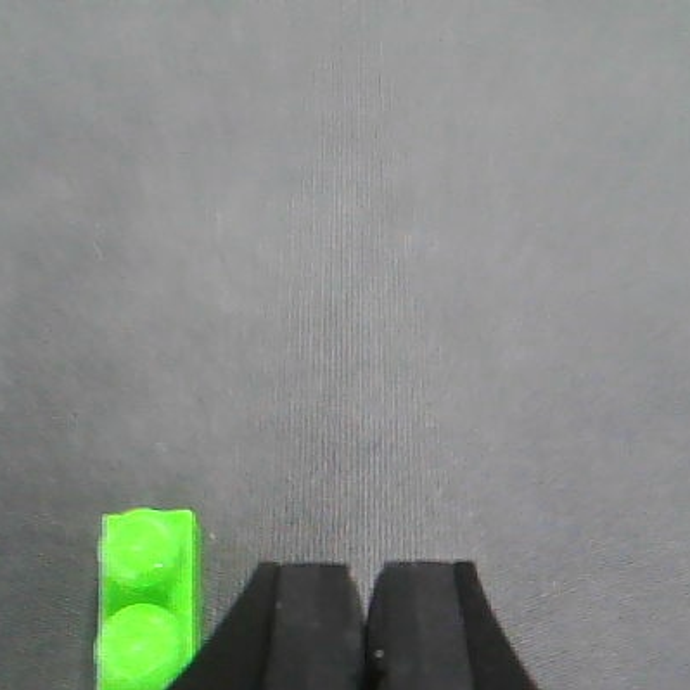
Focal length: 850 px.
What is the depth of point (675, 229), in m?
0.423
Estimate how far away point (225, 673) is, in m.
0.089
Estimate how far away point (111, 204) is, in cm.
39.4
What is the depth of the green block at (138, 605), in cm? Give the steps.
Real span ≈ 3.7 cm
Opposite edges: (99, 605), (201, 605)
Apparent span = 201 - 99 = 102 px
Depth = focal length · real span / apparent span = 850 · 3.7 / 102 = 30.8 cm
